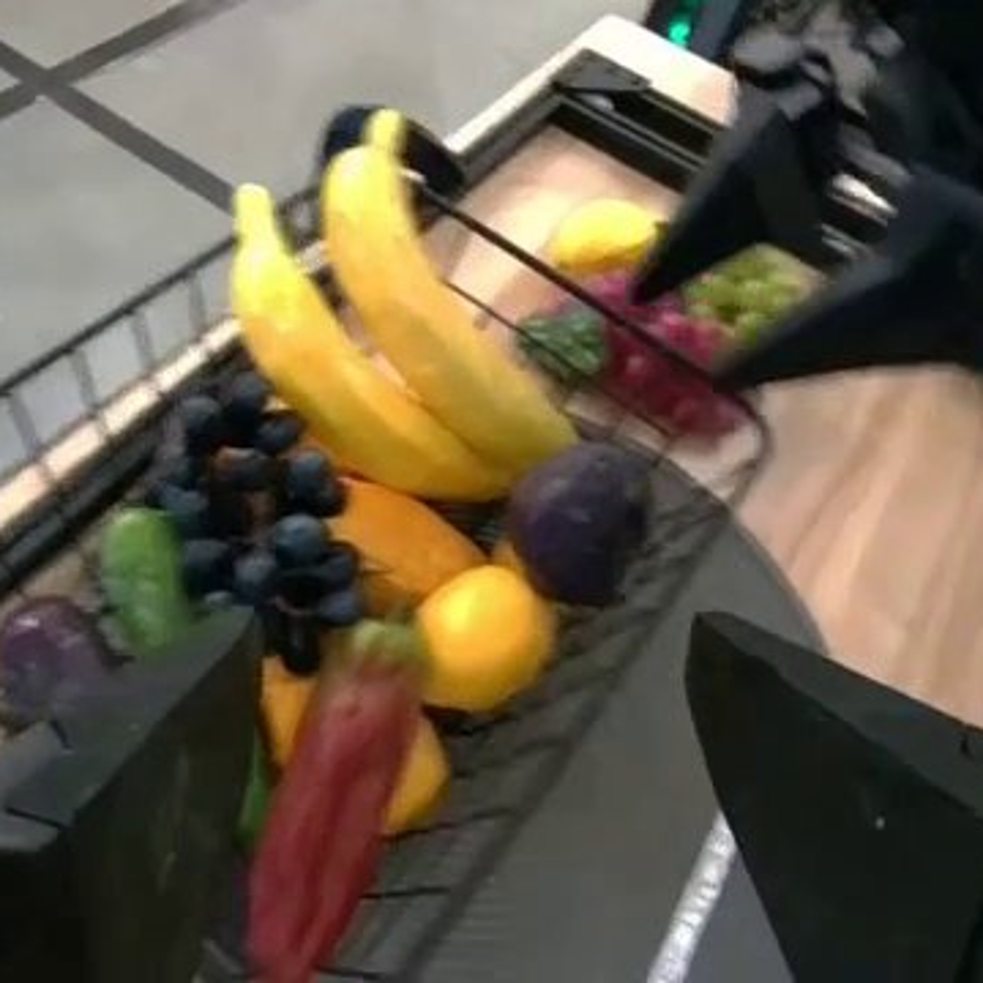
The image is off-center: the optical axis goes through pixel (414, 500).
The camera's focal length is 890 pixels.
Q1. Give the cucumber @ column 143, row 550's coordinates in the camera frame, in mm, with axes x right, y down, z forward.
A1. (-101, 19, 332)

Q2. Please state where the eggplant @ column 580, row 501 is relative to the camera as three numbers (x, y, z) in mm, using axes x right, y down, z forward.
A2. (62, 1, 331)

